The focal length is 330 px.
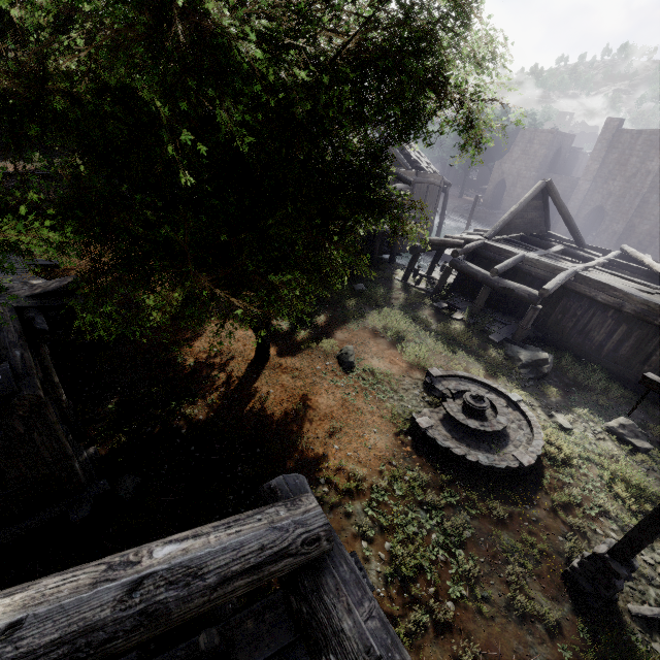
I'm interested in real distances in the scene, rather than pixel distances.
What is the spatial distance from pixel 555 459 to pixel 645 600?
11.4 ft

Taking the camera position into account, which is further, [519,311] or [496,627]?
[519,311]

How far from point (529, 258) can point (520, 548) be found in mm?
13121

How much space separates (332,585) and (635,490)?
11.5m

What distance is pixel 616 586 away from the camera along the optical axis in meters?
6.30

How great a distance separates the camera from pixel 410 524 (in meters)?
7.54

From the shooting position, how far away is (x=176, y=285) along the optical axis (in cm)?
414

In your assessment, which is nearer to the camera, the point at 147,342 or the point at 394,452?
the point at 394,452

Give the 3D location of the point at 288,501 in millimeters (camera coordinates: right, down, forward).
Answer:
(-290, 1194, 2295)

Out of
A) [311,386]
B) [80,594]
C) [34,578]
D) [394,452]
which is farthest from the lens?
[311,386]

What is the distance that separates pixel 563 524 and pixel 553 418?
418 cm

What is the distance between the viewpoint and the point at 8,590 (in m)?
1.49

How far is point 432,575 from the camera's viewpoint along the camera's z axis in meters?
6.75

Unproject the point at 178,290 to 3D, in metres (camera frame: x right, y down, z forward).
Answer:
(-1.88, -0.50, 4.12)

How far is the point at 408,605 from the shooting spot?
6.25 metres

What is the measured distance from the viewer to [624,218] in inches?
1369

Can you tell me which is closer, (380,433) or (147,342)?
(380,433)

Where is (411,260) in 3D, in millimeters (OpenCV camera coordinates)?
(4658, -3955, 18750)

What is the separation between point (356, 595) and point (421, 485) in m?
6.90

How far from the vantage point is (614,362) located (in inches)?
560

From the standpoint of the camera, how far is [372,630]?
2033 millimetres

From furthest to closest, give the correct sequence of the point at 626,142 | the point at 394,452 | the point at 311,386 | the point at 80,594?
the point at 626,142 → the point at 311,386 → the point at 394,452 → the point at 80,594

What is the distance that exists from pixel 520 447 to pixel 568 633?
164 inches
